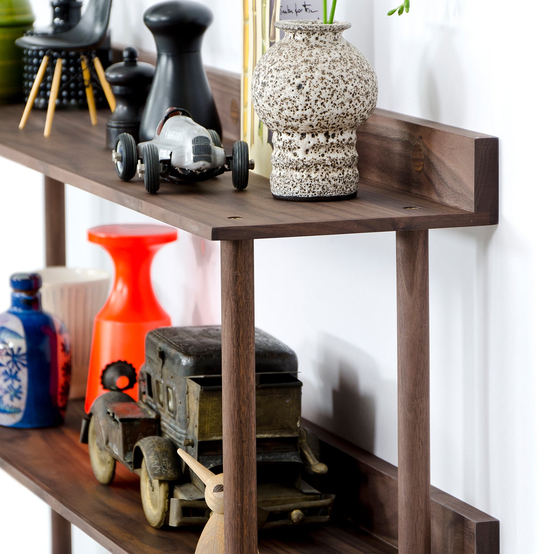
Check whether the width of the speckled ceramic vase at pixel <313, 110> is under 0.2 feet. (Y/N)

N

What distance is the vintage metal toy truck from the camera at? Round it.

about 4 feet

